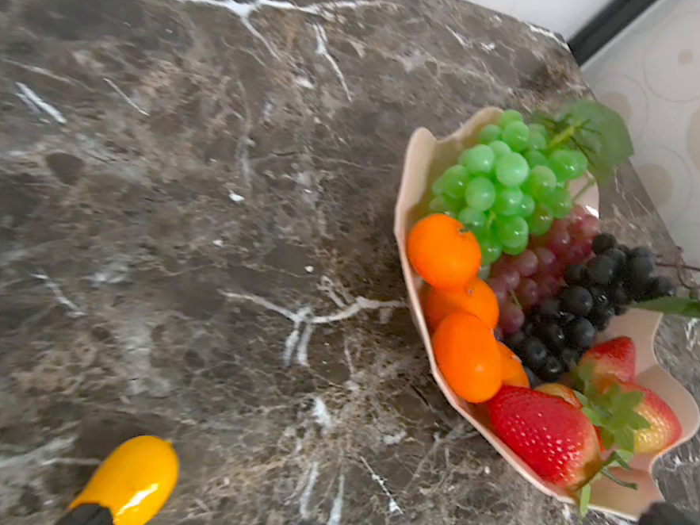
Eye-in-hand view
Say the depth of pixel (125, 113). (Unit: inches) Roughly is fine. 12 inches.
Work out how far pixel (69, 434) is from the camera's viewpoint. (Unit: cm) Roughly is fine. 22 centimeters.
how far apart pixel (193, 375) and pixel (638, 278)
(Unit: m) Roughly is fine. 0.28 meters.
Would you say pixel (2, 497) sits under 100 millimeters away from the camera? No.
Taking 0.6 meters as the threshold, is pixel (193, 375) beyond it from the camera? No.
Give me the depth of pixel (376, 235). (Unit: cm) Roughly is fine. 35 centimeters.
